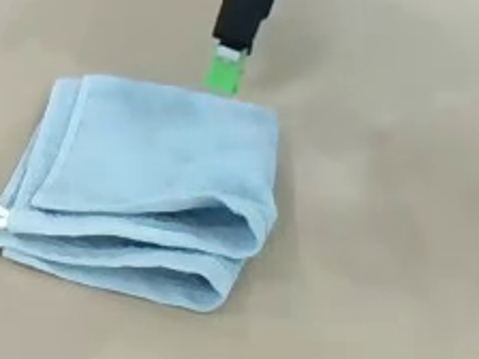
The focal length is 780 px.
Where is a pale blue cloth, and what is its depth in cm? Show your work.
Location: (137, 193)
Endpoints: (21, 158), (275, 220)
Span in the image = sqrt((275 - 21)^2 + (220 - 158)^2) = 261 px
Actual span ≈ 19.1 cm
Depth = focal length * actual span / span in the image = 780 * 19.1 / 261 = 57.1 cm
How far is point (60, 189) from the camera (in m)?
0.554
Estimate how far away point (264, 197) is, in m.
0.545
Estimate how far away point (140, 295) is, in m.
0.503
